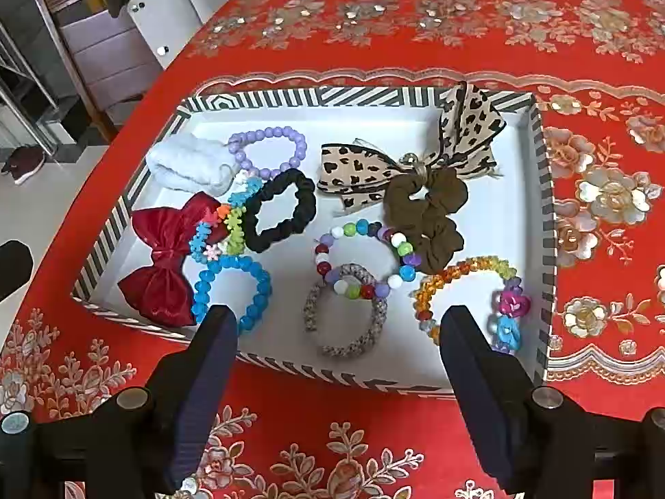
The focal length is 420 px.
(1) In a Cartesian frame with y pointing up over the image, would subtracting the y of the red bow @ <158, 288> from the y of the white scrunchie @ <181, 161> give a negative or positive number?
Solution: positive
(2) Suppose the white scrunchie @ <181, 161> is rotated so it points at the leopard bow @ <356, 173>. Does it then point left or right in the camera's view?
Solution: right
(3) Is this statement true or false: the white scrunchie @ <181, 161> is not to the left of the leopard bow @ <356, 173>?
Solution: false
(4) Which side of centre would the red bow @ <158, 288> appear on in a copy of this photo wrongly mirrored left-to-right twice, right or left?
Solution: left
